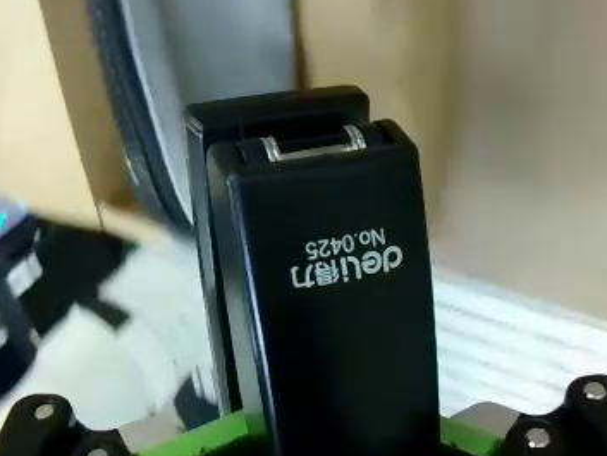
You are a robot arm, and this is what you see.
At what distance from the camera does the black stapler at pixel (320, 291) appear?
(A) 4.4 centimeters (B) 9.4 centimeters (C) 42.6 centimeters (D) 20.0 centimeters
B
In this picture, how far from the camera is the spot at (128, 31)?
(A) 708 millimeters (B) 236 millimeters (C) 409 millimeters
B
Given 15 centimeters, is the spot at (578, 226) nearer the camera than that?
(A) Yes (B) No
B
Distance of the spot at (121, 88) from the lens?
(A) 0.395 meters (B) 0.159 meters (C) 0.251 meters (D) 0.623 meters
C
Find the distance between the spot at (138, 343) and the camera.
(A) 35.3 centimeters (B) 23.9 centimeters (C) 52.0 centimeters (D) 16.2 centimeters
C
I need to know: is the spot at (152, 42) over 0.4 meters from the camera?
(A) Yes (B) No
B
